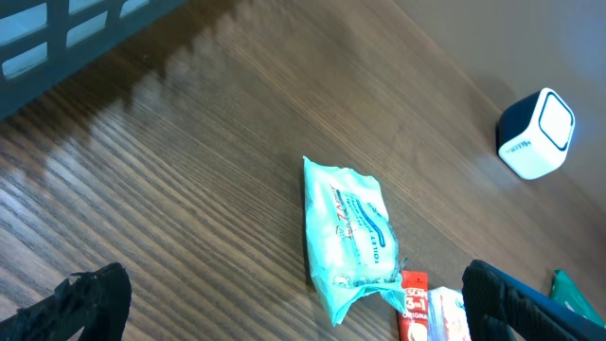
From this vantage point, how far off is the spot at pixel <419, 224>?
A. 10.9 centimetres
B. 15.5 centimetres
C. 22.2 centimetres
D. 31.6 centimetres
D.
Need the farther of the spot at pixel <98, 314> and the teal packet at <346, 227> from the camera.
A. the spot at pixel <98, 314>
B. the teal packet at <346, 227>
B.
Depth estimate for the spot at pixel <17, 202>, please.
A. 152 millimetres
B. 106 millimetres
A.
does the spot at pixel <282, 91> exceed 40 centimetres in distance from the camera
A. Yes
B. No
B.
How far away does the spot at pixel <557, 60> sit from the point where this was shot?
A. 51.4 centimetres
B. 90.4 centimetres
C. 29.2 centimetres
A.
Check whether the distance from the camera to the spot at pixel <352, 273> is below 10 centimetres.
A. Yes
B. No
B.
